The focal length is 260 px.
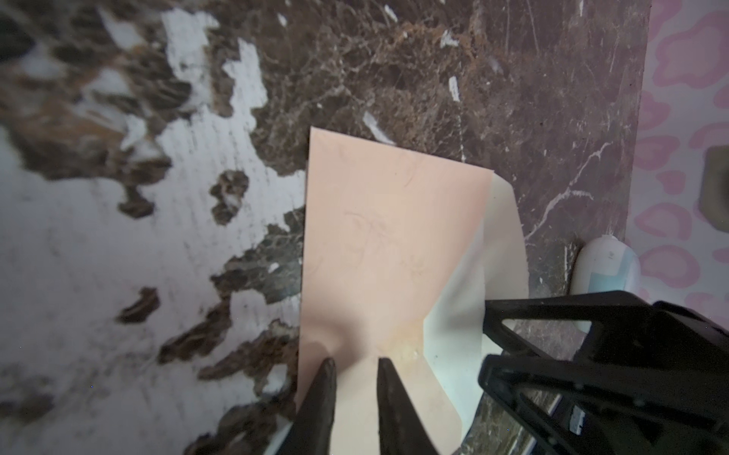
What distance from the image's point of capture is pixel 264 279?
8.0 cm

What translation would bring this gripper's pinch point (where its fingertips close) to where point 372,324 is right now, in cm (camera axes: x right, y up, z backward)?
(0.8, 1.3, -1.2)

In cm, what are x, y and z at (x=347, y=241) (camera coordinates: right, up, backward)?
(-0.3, -0.5, -9.5)

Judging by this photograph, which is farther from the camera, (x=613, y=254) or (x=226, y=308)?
(x=613, y=254)

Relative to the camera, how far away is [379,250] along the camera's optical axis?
104mm

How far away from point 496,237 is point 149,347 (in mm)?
171

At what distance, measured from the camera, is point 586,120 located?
9.62 inches

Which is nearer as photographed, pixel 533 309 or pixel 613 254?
pixel 533 309

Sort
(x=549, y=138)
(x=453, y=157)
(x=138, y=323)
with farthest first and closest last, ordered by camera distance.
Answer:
(x=549, y=138), (x=453, y=157), (x=138, y=323)

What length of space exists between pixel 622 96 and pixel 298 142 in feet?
1.438

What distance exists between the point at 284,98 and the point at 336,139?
0.020m

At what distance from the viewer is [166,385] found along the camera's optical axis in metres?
0.068

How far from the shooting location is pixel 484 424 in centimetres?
18.6

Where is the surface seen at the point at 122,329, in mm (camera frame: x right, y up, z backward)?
(-56, -23, -61)

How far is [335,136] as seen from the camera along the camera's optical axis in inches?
3.48

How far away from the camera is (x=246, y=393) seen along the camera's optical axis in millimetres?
80

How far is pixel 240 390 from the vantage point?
0.079 meters

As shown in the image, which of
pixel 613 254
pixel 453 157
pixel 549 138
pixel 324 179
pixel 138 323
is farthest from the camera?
pixel 613 254

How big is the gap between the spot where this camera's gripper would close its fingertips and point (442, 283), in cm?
6.3

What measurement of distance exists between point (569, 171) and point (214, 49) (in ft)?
0.936

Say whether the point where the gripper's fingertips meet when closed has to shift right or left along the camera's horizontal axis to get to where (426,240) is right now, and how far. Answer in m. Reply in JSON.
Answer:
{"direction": "right", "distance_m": 0.034}

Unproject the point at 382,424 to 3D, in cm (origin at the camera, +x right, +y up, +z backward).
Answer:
(0.9, -6.0, -8.2)

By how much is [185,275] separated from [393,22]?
10.9cm

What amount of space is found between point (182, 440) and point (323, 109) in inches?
3.98

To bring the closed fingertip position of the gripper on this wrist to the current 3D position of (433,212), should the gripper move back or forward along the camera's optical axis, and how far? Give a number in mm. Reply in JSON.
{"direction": "forward", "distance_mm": 27}

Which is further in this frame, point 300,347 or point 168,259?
point 300,347

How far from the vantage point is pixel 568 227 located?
0.248 m
